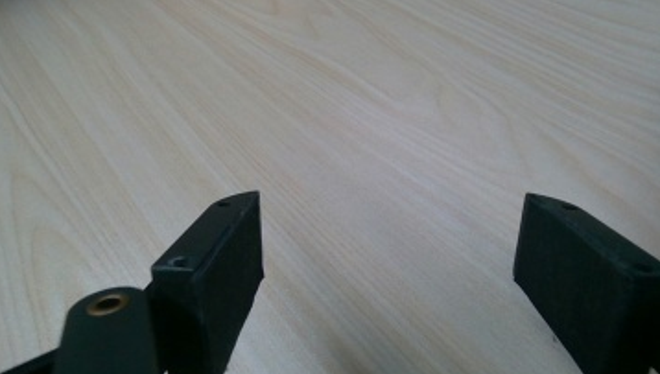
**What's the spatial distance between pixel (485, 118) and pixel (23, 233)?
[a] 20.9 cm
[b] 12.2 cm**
[a]

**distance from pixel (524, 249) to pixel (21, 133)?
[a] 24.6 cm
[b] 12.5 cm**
[a]

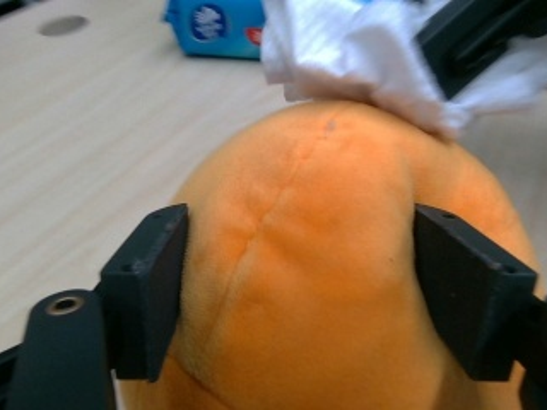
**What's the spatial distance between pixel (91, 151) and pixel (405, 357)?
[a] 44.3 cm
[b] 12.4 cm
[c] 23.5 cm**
[c]

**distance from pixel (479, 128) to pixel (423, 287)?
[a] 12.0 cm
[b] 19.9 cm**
[b]

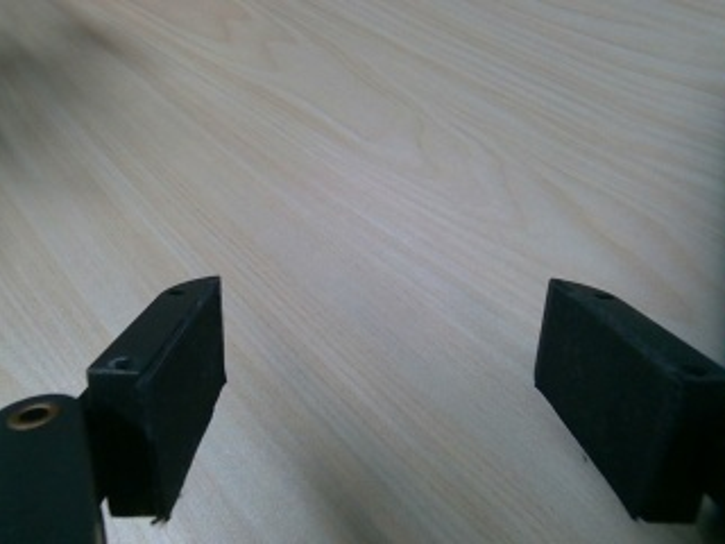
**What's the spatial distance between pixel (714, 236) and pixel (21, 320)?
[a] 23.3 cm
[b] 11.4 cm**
[a]

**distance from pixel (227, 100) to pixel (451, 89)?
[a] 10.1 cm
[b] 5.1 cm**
[a]

